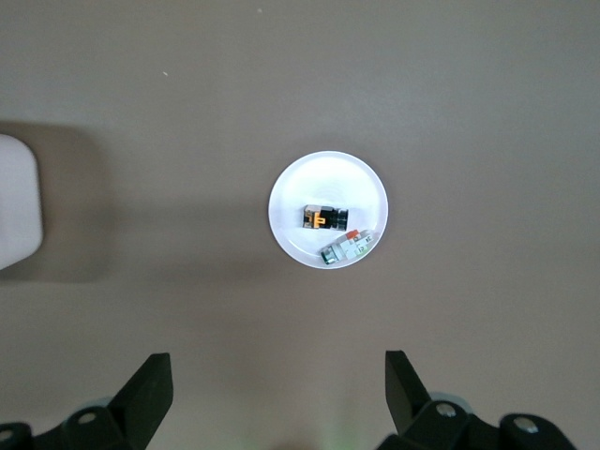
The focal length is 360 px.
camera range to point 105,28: 0.530 metres.
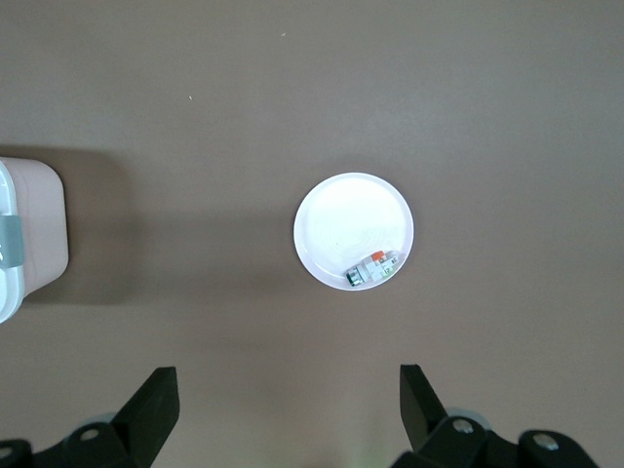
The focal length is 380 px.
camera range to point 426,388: 0.128 metres.
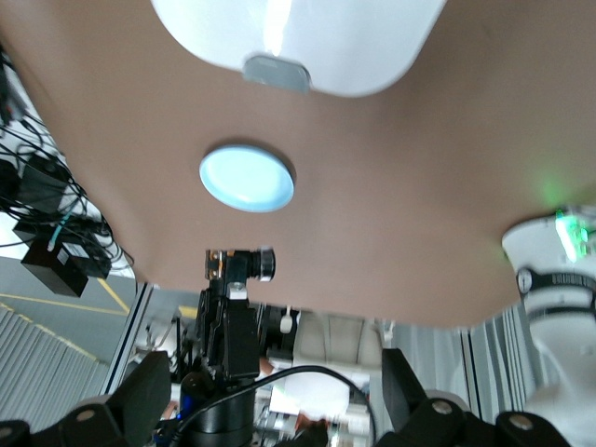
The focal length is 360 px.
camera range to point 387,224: 0.811 metres.
